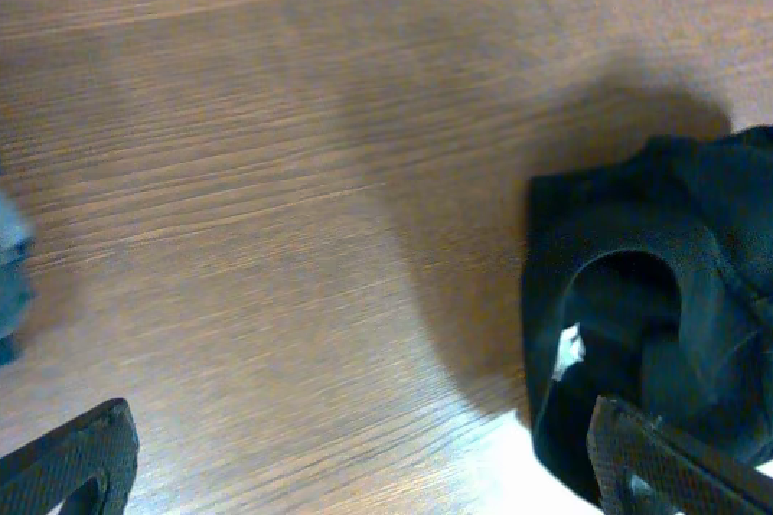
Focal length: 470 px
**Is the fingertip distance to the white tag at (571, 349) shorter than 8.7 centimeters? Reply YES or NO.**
NO.

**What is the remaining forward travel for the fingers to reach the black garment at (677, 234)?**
Estimated 122 millimeters.

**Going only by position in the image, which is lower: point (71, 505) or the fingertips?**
In the image, point (71, 505) appears lower than the fingertips.

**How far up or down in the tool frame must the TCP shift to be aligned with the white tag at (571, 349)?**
It's 95 millimeters down.

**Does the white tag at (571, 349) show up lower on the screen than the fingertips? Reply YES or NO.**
NO.

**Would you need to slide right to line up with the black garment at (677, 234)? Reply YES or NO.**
YES.

